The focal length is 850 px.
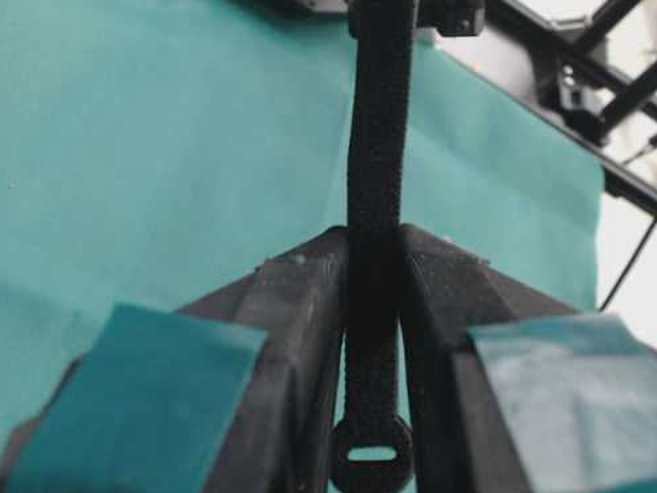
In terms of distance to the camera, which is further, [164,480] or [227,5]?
[227,5]

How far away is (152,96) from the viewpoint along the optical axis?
0.500m

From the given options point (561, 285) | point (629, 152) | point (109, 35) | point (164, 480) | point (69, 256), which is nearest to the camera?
point (164, 480)

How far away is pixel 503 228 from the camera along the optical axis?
24.47 inches

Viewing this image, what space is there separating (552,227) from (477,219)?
8.3cm

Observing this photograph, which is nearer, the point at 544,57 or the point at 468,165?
the point at 468,165

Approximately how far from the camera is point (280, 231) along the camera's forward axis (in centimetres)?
50.0

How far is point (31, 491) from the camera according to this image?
0.064 metres

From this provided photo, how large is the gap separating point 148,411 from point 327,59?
1.869 ft

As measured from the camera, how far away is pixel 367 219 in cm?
14.9

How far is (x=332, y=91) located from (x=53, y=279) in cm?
27.1

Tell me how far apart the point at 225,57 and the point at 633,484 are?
1.708ft

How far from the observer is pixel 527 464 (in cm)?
6.6

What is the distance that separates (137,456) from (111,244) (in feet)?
1.239

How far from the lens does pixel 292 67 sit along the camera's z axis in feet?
1.943

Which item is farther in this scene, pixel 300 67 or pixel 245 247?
pixel 300 67

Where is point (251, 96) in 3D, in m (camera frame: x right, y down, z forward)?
(-0.050, -0.098, 0.550)

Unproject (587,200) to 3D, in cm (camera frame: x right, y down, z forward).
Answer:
(21.7, -3.9, 70.8)

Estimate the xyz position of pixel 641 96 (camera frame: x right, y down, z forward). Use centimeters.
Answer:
(29.5, -14.1, 78.7)

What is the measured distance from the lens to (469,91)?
699 millimetres

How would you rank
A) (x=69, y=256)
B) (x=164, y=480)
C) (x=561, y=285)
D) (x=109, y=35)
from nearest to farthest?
(x=164, y=480) < (x=69, y=256) < (x=109, y=35) < (x=561, y=285)

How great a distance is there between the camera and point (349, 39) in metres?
0.654

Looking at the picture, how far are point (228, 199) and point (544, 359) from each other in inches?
16.58
